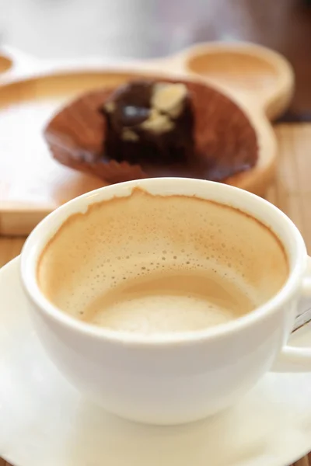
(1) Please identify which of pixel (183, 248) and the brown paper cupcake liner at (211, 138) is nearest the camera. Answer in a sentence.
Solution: Of the two, pixel (183, 248) and the brown paper cupcake liner at (211, 138), the one nearest the camera is pixel (183, 248).
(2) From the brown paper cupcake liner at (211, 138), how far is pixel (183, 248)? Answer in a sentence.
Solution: The 3D distance between the brown paper cupcake liner at (211, 138) and pixel (183, 248) comes to 135 mm.
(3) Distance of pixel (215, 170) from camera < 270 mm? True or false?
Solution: false
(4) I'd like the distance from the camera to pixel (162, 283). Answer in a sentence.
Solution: Looking through the camera, pixel (162, 283) is about 338 mm away.
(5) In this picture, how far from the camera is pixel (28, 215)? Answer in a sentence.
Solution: Looking through the camera, pixel (28, 215) is about 411 mm away.
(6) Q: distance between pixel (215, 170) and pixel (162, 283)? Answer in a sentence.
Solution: The distance of pixel (215, 170) from pixel (162, 283) is about 118 mm.
